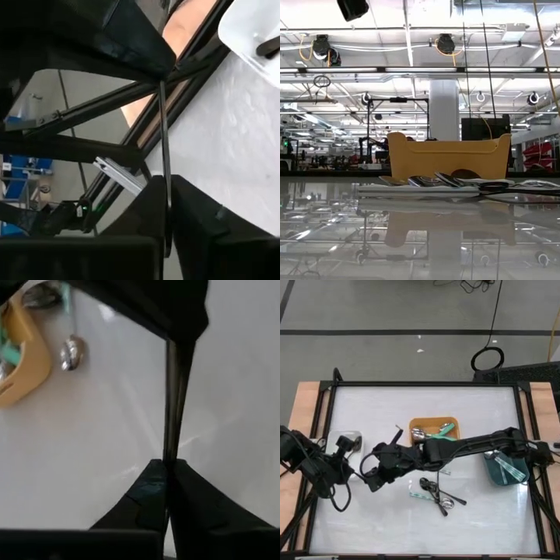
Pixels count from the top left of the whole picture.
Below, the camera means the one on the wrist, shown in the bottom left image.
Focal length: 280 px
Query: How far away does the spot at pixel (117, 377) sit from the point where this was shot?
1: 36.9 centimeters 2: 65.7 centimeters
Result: 1
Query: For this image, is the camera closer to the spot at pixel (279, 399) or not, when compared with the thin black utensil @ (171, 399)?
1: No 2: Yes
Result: 1
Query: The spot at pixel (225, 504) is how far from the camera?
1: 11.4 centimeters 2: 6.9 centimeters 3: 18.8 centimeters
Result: 2
